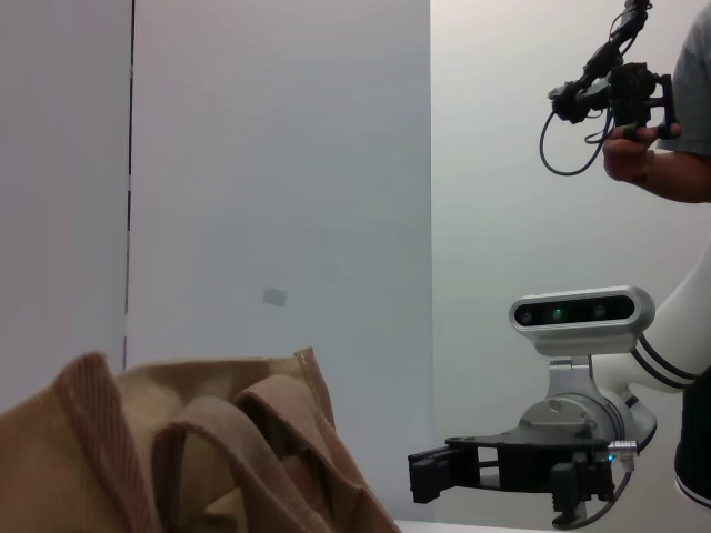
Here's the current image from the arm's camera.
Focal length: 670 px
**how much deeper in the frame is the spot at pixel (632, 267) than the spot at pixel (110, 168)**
0.76 meters

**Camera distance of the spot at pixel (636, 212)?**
1.68 meters

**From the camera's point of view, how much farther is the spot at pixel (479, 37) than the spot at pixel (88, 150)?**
0.91 meters

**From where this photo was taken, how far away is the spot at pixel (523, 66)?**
1.74 meters

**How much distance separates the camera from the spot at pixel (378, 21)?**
0.92 meters

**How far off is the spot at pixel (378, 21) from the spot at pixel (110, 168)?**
0.41 meters

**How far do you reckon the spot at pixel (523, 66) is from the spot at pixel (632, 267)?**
0.58 meters

